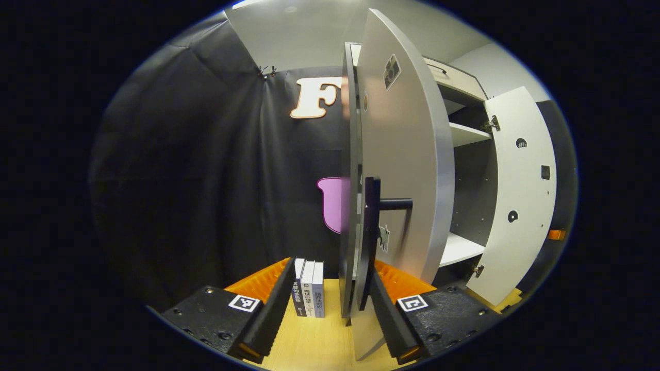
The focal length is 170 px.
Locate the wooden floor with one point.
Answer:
(319,345)

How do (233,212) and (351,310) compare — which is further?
(233,212)

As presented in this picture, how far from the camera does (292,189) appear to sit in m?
0.746

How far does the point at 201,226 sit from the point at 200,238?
0.133 feet

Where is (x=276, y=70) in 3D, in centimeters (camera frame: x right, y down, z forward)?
(-32.3, -79.8, 71.7)

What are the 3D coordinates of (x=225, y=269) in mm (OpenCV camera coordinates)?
(-367, 326, 425)

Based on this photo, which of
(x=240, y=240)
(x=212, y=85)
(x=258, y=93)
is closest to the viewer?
(x=212, y=85)

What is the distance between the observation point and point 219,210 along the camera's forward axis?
1.485 ft

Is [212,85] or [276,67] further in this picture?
[276,67]

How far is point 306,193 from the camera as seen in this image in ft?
2.452

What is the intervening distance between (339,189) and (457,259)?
0.582 m

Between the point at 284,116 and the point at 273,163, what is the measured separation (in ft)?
0.889

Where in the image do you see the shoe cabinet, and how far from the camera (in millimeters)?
[464, 136], 398 millimeters

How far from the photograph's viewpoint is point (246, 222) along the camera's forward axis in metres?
0.612

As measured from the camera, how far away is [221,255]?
0.424 meters

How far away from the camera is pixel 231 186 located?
1.723 ft

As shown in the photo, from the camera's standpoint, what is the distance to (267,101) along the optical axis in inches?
28.51

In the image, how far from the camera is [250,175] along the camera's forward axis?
654 mm

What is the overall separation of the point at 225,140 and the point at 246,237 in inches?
17.34
